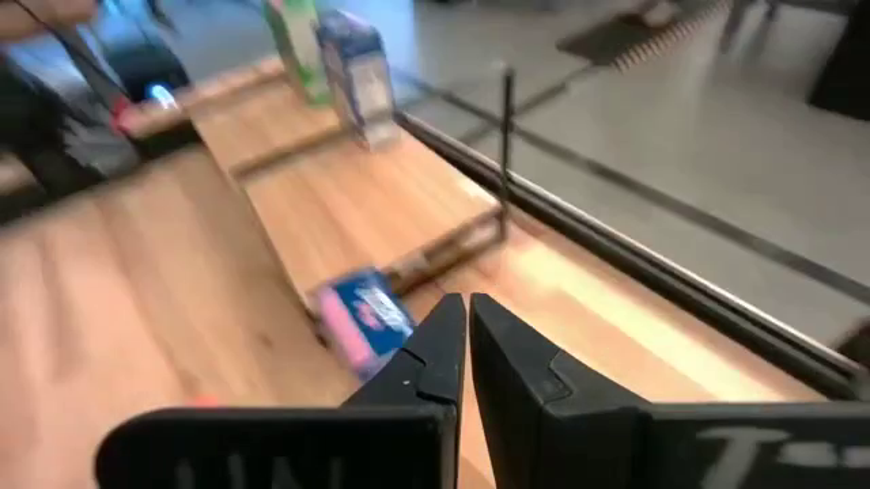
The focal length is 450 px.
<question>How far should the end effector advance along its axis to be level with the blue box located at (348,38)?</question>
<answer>370 millimetres</answer>
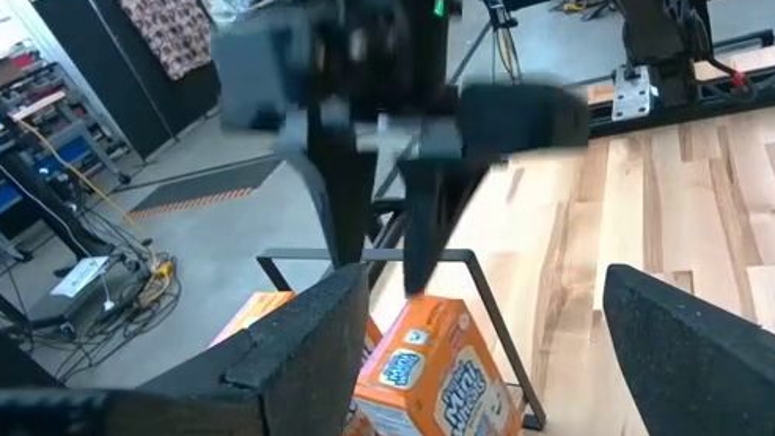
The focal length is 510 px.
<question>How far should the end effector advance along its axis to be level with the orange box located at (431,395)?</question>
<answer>125 millimetres</answer>
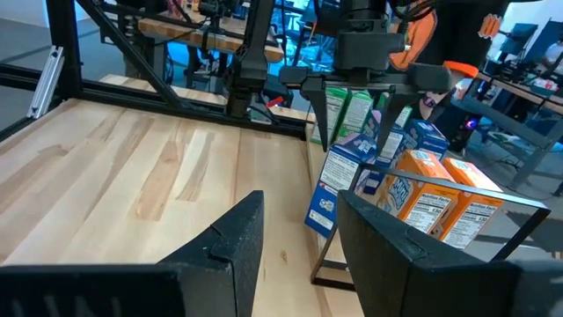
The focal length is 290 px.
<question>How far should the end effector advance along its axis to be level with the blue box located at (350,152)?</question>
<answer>205 millimetres</answer>
